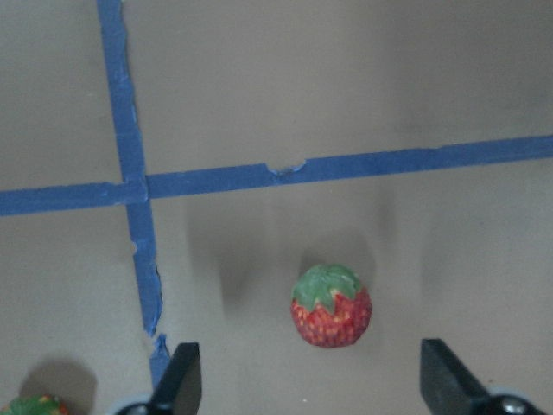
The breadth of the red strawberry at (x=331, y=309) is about 3.1 centimeters.
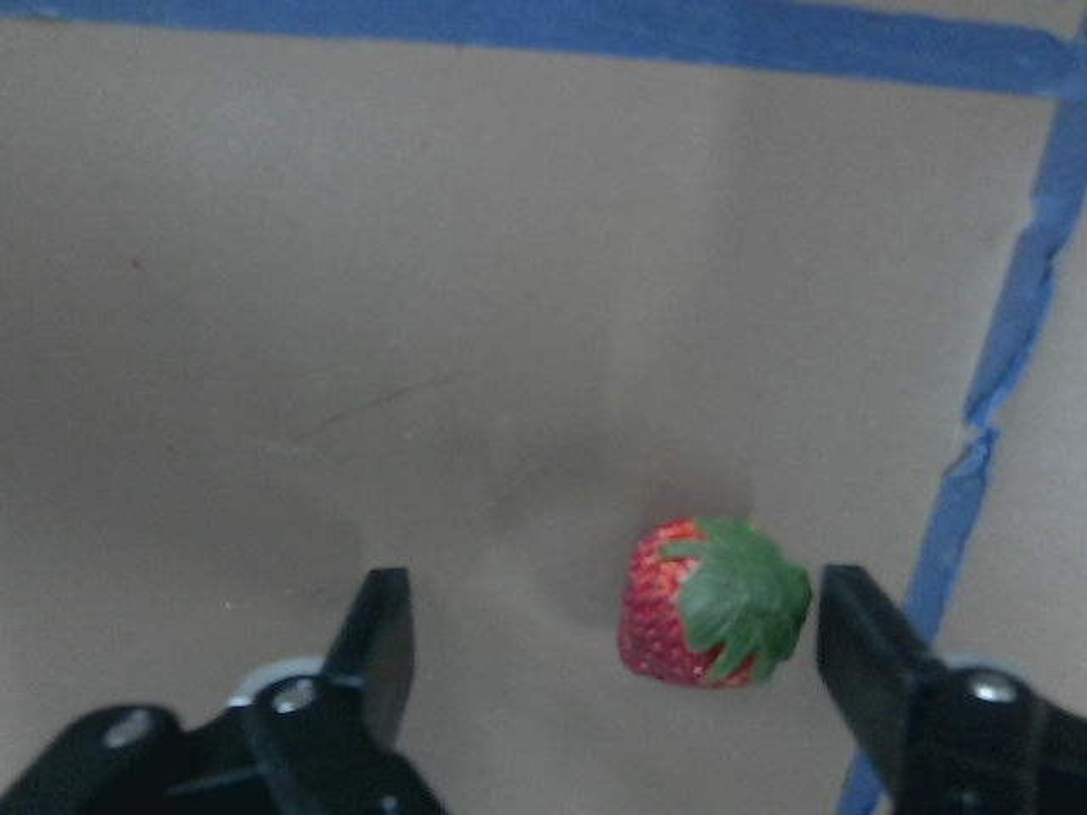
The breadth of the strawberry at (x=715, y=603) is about 3.0 centimeters.
